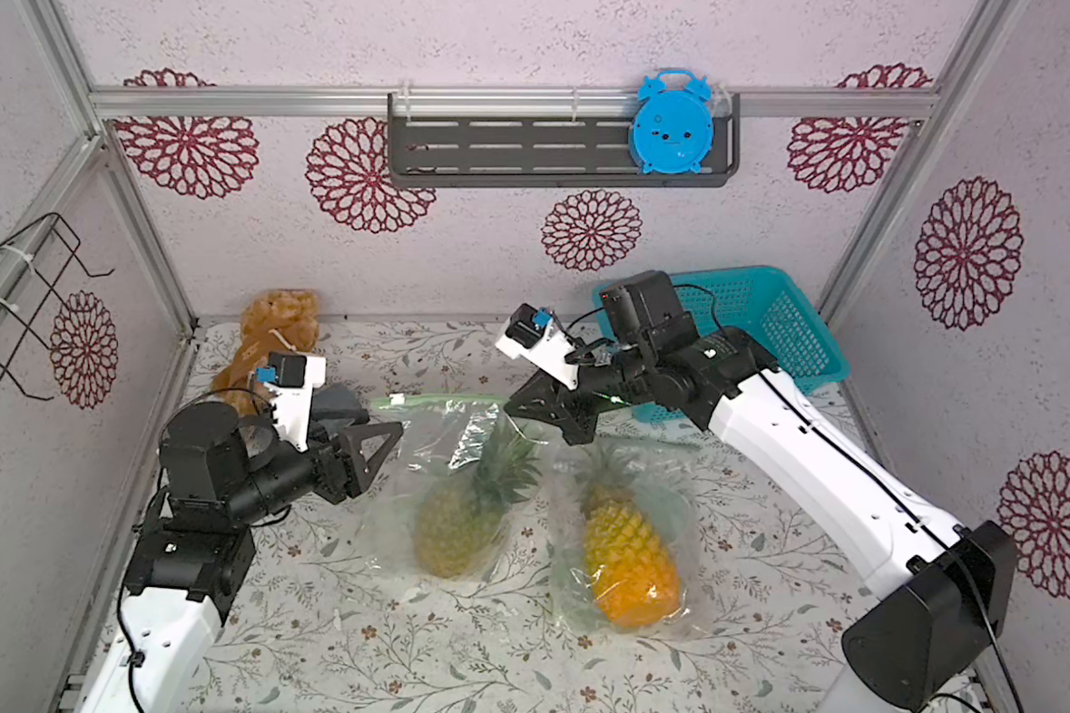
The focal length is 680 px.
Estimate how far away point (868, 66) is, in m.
0.935
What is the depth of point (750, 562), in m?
0.944
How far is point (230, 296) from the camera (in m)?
1.232
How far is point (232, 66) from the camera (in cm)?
92.1
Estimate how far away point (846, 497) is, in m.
0.485
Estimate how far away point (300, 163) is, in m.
1.037
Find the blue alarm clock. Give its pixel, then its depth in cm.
(672, 127), 90.2 cm
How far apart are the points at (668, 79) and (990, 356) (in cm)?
57.0
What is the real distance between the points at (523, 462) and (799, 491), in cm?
34.1
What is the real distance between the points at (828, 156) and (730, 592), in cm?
67.5
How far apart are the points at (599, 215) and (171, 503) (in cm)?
82.1
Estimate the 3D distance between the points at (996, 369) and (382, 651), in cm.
87.8
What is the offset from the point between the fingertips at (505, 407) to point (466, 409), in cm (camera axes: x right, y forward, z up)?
-4.4, -1.5, -0.1
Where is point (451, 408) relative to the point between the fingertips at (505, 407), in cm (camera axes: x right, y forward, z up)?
-5.9, -2.3, 0.0
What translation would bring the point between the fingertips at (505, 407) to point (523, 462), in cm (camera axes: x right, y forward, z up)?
2.3, 4.4, -6.6
